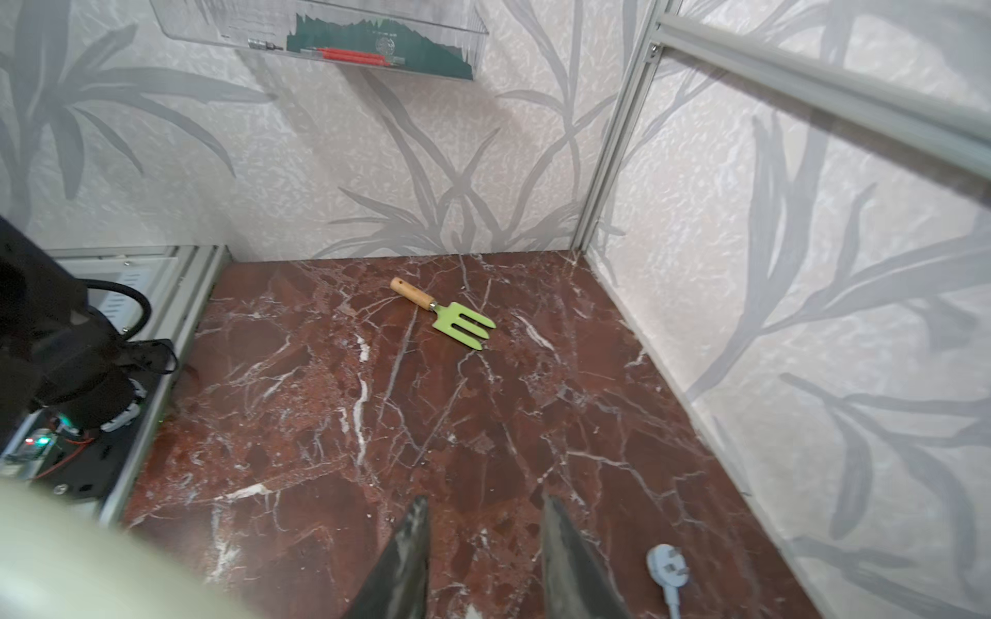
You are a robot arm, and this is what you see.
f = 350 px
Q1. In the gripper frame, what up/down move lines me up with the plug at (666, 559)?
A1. Down 30.5 cm.

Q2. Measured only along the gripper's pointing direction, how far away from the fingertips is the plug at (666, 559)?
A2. 16.4 cm.

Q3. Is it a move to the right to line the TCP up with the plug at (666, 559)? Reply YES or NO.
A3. YES.

